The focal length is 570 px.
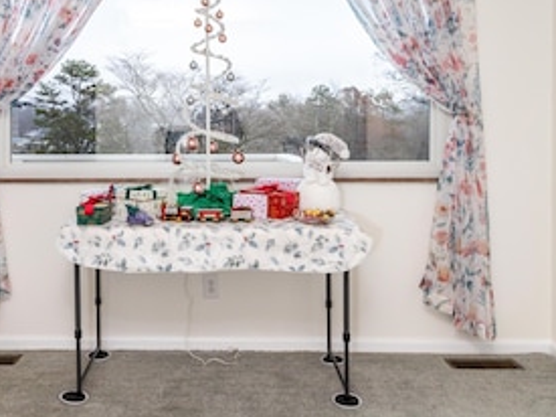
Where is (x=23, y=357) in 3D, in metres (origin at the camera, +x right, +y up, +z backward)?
(-1.34, -0.78, -2.89)

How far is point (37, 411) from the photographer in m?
2.37

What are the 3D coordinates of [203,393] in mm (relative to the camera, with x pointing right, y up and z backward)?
(-359, -824, -2660)

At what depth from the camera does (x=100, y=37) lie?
2913 millimetres

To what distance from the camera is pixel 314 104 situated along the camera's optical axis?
3158 mm

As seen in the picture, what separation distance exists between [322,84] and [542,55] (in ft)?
3.66

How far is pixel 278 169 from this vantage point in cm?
313

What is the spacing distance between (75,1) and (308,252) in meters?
1.72

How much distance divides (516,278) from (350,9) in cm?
166

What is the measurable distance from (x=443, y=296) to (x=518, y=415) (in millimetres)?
672

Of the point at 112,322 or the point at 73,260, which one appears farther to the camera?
the point at 112,322

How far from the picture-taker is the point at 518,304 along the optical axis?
3.35 metres

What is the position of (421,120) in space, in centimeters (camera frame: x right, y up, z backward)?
(74, 49, -325)

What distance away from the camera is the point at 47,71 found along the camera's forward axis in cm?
279

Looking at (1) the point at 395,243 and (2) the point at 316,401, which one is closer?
(2) the point at 316,401

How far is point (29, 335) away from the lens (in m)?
2.98

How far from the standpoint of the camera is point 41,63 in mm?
2756

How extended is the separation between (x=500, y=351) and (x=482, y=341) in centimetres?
11

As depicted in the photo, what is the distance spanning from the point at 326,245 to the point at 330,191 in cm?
29

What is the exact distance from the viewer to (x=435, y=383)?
2.94 metres
